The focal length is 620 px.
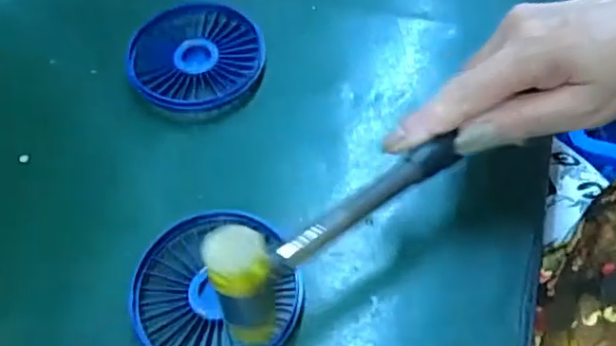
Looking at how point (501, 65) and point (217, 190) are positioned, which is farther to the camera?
point (217, 190)

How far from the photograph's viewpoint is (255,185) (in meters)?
0.358

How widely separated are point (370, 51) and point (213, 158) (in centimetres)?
12.7

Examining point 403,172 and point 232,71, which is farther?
point 232,71

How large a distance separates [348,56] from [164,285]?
18.6 cm

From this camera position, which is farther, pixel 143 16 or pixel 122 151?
pixel 143 16

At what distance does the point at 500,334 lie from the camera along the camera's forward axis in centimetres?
30.9

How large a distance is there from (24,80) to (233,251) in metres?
0.247

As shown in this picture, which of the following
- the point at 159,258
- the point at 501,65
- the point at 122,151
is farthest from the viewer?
the point at 122,151

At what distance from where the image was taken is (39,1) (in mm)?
439

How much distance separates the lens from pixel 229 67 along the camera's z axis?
393 mm

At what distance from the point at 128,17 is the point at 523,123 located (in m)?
0.279

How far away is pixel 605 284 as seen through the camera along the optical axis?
0.236m

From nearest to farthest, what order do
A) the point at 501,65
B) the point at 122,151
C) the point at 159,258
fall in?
the point at 501,65, the point at 159,258, the point at 122,151

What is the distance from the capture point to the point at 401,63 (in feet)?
1.310

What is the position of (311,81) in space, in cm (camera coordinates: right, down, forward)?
(0.2, -5.8, 39.2)

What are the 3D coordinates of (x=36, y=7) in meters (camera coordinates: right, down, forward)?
(-0.194, -0.119, 0.435)

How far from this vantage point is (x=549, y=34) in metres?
0.278

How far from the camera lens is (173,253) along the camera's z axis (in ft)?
1.086

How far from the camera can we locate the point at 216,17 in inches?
16.19

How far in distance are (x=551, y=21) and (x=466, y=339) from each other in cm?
15.9

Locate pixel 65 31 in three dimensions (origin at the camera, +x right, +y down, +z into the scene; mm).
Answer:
(-170, -99, 426)

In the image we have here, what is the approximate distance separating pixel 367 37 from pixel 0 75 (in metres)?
0.244
